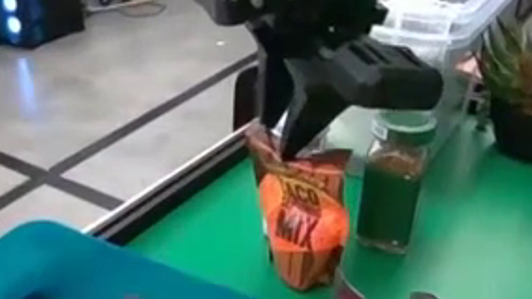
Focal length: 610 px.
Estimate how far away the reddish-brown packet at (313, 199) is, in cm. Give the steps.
Real size ≈ 6.0 cm
Edge pixels: (262, 210), (343, 194)
Size in the image = √((343 − 262)² + (210 − 194)²) = 83 px
Distance = focal length × real size ÷ size in the image = 610 × 6.0 ÷ 83 = 44.1 cm
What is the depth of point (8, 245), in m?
0.395
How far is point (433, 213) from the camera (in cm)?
53.2
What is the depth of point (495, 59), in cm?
57.7
